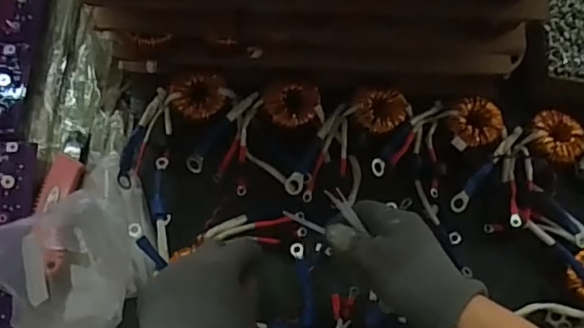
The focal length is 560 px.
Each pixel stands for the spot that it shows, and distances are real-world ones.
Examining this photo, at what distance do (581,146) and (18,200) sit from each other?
54.4 cm

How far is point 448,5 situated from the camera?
482 millimetres

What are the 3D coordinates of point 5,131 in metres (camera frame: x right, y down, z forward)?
(-0.281, -0.031, 0.544)

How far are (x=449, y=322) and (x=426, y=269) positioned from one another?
36 mm

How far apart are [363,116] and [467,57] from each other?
11.3 cm

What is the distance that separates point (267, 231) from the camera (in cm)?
53.1

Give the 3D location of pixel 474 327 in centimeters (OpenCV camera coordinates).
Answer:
(11.6, 10.4, 35.2)

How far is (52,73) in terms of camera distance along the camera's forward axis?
1.945 ft

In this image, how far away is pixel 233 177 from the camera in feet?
1.777

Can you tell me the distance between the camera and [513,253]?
1.843 ft

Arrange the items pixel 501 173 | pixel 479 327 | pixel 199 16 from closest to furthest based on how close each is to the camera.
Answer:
pixel 479 327, pixel 199 16, pixel 501 173

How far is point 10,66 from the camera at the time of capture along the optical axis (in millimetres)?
569

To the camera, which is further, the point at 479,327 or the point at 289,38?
the point at 289,38

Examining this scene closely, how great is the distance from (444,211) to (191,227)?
0.824 feet

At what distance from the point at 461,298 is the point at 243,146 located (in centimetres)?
26.8

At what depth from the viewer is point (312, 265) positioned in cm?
51.2

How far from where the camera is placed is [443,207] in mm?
542

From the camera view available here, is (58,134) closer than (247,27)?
No

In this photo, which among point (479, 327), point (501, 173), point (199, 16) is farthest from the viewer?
point (501, 173)

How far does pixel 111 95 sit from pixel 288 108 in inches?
7.48

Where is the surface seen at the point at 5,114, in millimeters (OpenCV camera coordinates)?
(-283, -49, 549)

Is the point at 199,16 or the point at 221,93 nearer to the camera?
the point at 199,16

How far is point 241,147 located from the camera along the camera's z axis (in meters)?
0.550
